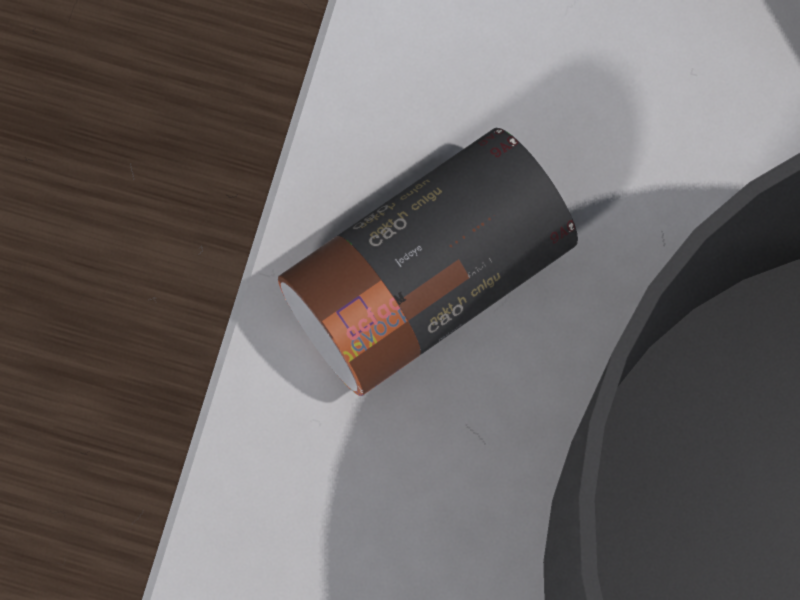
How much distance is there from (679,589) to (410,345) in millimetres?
83

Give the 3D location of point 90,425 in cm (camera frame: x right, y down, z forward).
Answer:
(-17.7, 7.2, 140.9)

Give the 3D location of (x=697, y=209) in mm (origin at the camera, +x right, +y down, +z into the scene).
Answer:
(70, -21, 582)

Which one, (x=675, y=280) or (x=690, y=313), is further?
(x=690, y=313)

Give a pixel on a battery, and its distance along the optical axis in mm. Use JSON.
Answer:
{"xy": [429, 260], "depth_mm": 543}

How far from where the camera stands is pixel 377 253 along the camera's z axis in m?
0.543

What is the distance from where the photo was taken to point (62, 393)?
141.3cm

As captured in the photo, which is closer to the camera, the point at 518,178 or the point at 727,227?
the point at 727,227

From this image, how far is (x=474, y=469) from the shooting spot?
566mm

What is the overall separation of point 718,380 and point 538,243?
0.056 m

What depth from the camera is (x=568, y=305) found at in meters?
0.575

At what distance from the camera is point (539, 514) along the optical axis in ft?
1.850

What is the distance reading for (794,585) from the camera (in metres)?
0.558

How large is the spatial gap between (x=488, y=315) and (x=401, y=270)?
4.0 cm

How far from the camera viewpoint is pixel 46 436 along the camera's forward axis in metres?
1.407

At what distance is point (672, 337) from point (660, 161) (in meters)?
0.044

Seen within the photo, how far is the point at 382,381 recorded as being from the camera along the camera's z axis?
0.554 m

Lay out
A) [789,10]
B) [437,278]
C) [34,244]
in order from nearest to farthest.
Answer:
1. [437,278]
2. [789,10]
3. [34,244]
